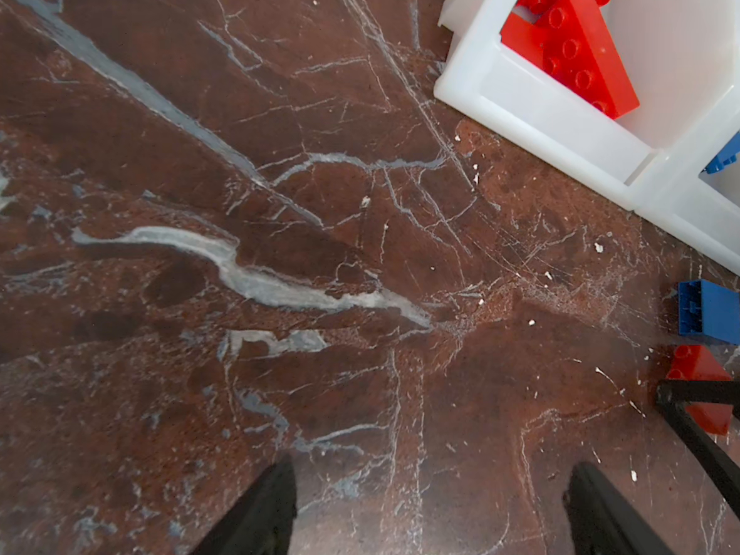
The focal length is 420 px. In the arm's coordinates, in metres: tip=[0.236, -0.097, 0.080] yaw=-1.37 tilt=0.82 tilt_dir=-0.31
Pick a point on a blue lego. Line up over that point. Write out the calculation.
Blue lego: at (710, 309)
Spot straight below the gripper: (333, 434)
Gap right in the image ≈ 0.220 m
Gap up in the image ≈ 0.050 m
Image right, in the arm's axes = (cos(yaw), sin(yaw)) = (cos(-1.37), sin(-1.37)) = (0.199, -0.980)
Image up, in the arm's axes = (-sin(yaw), cos(yaw)) = (0.980, 0.199)
Move = gap right · image right + gap up · image up = 0.220 · (0.199, -0.980) + 0.050 · (0.980, 0.199) = (0.093, -0.206) m
New position = tip + move = (0.236, -0.097) + (0.093, -0.206) = (0.329, -0.303) m
Length of the move = √(0.093² + (-0.206)²) = 0.226 m
Lined up to begin with (within 0.02 m)? 0.226 ≥ 0.02, so no
